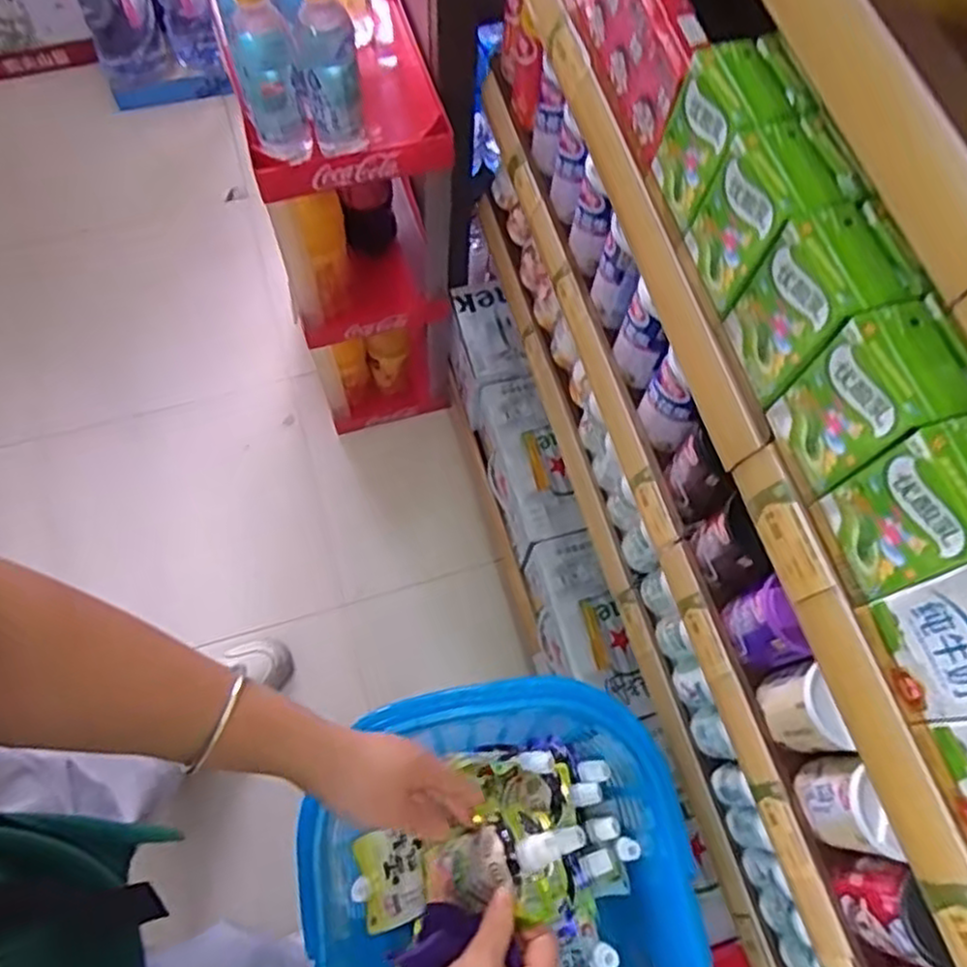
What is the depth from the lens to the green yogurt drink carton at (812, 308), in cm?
42.9
